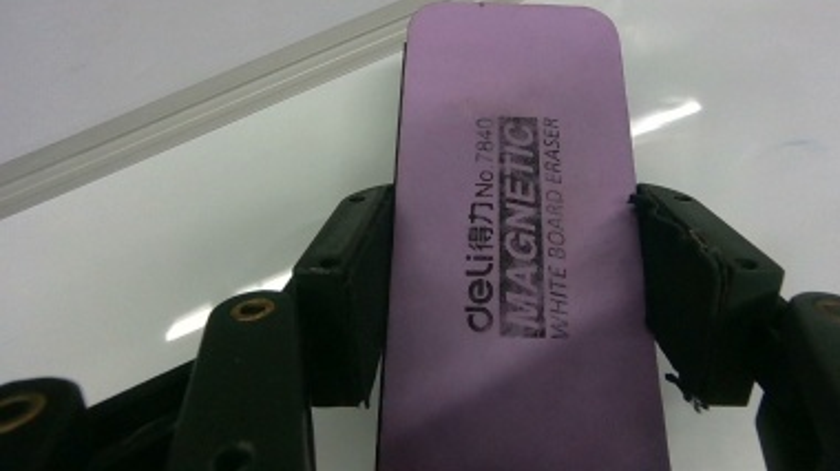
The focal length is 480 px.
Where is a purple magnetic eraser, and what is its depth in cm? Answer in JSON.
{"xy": [522, 390], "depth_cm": 7.7}
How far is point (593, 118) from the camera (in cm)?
9.5
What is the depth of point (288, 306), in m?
0.065
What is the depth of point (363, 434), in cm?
10.8
